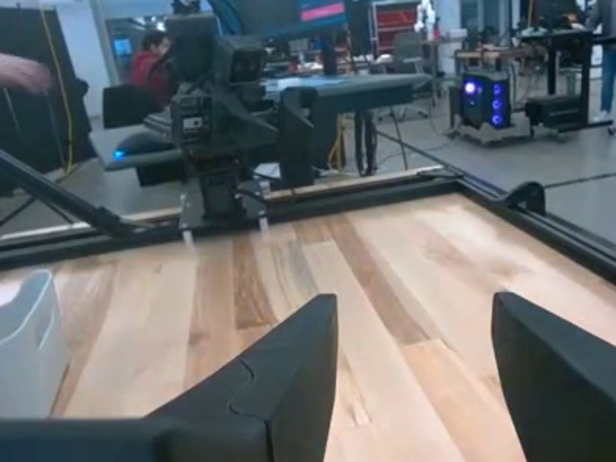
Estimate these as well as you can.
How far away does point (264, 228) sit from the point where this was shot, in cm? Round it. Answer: 75 cm
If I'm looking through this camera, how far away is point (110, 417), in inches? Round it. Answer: 16 in
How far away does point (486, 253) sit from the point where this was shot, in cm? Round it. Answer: 57 cm
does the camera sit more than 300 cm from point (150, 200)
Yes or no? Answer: no
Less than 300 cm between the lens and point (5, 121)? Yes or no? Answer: no
